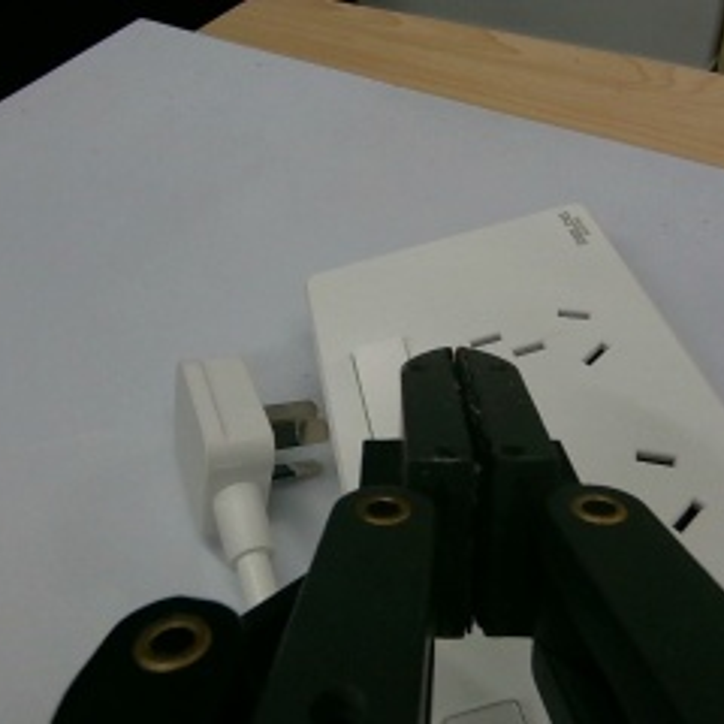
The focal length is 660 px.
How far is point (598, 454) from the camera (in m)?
0.140
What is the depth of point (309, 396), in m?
0.194
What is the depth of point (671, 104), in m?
0.293
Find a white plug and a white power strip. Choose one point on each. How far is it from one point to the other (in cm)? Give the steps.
White plug: pixel (221, 423), depth ≈ 14.9 cm
White power strip: pixel (520, 291), depth ≈ 17.4 cm
Offset across the image ≈ 8.0 cm
Depth offset = 17.4 - 14.9 = 2.5 cm
Straight-line distance = √(offset across the image² + depth offset²) = √(8.0² + 2.5²) = 8.4 cm
